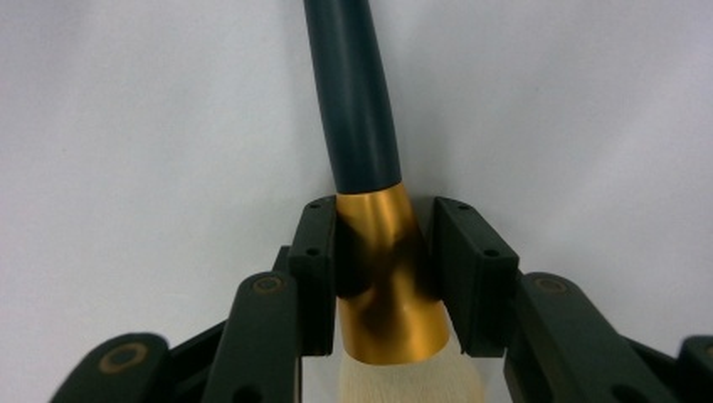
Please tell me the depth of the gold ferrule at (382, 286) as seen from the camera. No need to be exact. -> Around 8 cm.
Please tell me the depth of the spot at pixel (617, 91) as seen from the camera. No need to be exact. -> Around 9 cm.
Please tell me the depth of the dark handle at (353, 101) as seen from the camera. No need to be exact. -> Around 7 cm.
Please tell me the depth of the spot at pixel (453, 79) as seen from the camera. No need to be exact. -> Around 9 cm.
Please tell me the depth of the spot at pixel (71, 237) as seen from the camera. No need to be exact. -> Around 10 cm.
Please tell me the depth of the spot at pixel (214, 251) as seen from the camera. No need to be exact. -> Around 11 cm.
